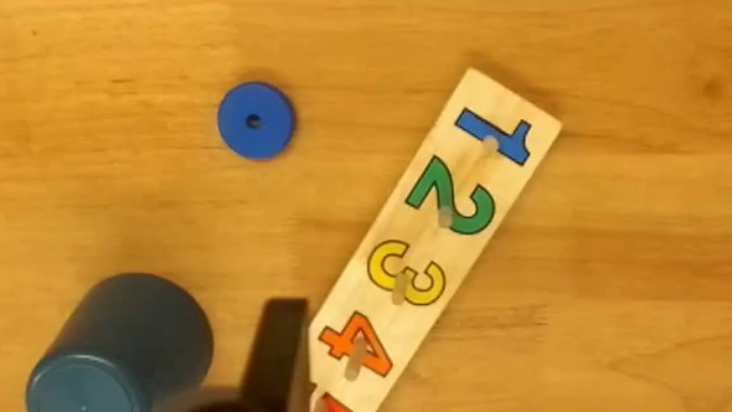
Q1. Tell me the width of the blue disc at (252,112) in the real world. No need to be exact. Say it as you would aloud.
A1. four centimetres

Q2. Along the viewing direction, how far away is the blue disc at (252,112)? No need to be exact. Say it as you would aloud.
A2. forty-six centimetres

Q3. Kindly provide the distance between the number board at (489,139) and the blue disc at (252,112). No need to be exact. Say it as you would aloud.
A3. twelve centimetres

